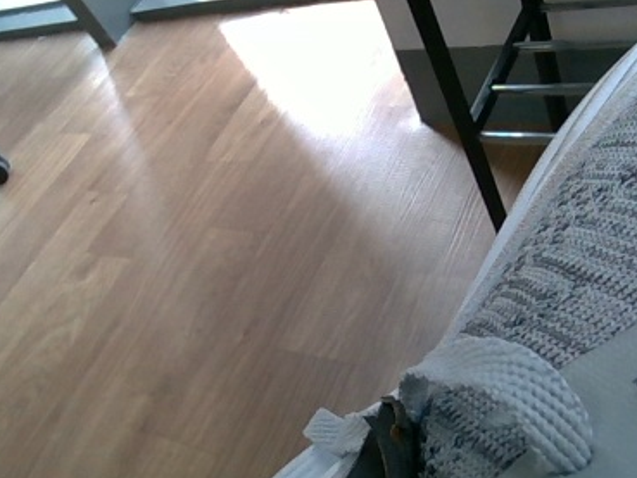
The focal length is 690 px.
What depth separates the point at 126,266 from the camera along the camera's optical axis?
1039 mm

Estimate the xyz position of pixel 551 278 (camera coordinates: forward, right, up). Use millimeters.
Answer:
(95, 33, -6)

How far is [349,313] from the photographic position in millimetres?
788

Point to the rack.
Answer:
(441, 14)

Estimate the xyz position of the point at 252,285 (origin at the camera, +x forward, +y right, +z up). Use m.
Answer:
(0.891, -0.083, -0.061)

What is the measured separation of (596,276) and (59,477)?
33.88 inches

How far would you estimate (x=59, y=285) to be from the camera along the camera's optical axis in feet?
3.555

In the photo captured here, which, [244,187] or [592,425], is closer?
[592,425]

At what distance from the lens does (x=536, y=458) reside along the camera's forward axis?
7.3 cm

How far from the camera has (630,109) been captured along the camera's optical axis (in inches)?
4.56

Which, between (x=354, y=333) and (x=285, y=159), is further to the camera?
(x=285, y=159)

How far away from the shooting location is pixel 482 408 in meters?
0.080

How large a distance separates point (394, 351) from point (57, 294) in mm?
591

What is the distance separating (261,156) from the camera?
3.541 feet

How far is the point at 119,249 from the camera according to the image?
1.076 m

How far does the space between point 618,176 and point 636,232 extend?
0.014 meters
